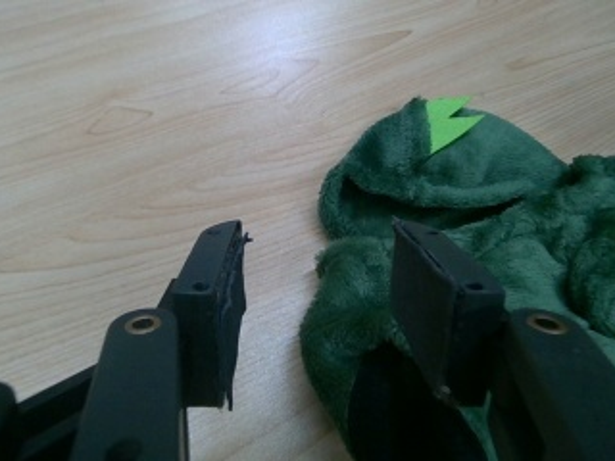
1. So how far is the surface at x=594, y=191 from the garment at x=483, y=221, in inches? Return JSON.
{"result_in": 1.8}
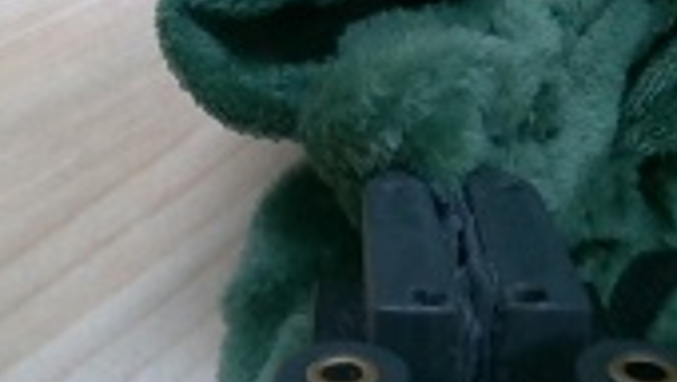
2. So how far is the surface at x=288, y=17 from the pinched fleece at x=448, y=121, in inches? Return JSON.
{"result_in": 2.1}
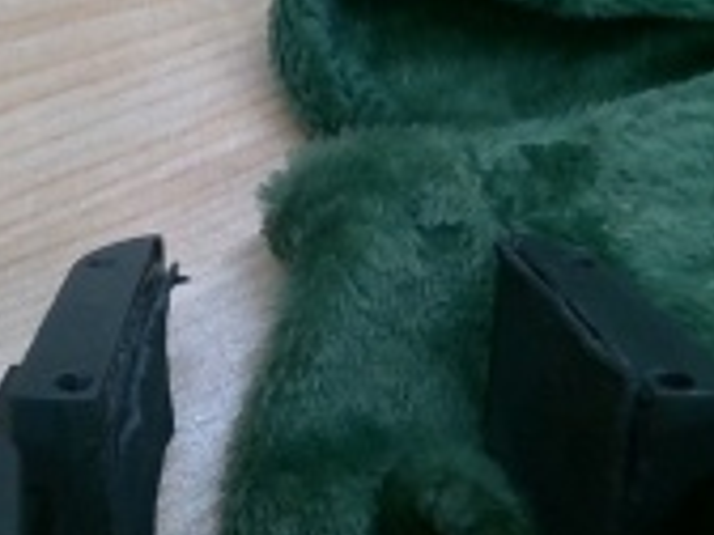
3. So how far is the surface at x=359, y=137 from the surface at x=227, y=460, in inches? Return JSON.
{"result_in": 1.7}
